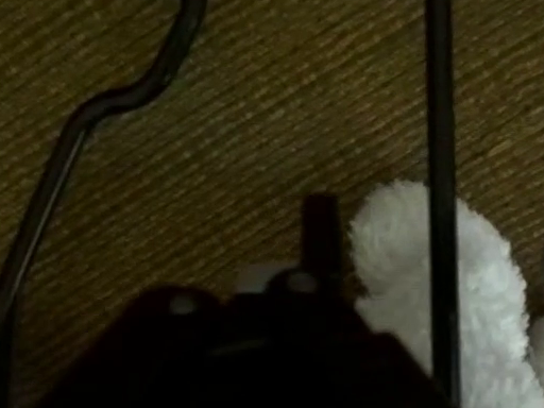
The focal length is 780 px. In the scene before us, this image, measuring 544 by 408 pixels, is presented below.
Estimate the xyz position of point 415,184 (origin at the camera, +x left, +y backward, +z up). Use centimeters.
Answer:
(-4.2, -22.8, 0.6)

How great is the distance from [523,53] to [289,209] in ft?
0.271

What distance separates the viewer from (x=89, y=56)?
22.2cm

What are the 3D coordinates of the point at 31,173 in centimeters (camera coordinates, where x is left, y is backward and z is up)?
(7.0, -22.8, 0.9)

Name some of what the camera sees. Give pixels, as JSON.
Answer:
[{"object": "thin black clothing hanger", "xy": [438, 37]}]

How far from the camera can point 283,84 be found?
0.742ft

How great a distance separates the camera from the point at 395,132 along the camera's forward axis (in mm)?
229

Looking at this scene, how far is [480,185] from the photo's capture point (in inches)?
9.14

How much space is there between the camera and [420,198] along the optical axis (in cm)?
22.0

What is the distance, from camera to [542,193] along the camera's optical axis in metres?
0.233

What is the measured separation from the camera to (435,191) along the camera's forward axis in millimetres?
180

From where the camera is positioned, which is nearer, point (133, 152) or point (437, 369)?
point (437, 369)

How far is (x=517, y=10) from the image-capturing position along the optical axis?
0.724 ft

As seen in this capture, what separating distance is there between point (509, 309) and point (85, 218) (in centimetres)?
12.3

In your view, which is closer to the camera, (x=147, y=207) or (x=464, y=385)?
(x=464, y=385)

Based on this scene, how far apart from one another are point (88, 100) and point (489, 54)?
0.380 feet

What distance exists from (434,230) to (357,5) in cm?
7.7
